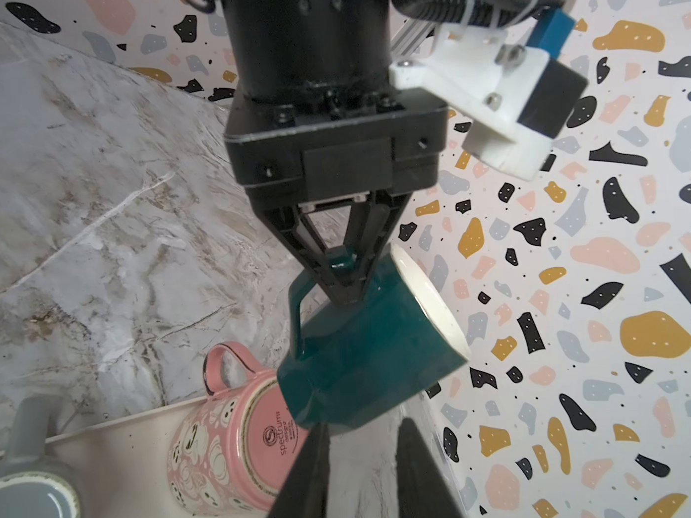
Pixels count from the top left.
| depth difference (pixel (265, 295) farther than pixel (290, 74)) | 34 cm |
| range delta pixel (619, 124) minus pixel (429, 70) | 29 cm |
| pixel (138, 437) z distance from camera | 29 cm |
| pixel (138, 437) / pixel (547, 499) distance | 51 cm |
| farther target (pixel (497, 152), pixel (547, 499)) | Pixel (547, 499) |
| Euclidean distance pixel (265, 295) to pixel (429, 70) | 37 cm |
